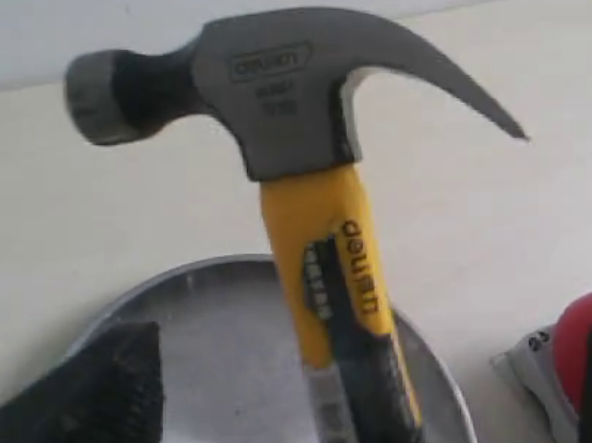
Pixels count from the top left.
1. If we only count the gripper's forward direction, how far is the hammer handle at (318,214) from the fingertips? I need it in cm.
Roughly 4.4 cm ahead of the tips.
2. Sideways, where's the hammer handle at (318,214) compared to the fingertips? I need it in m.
0.013 m to the left.
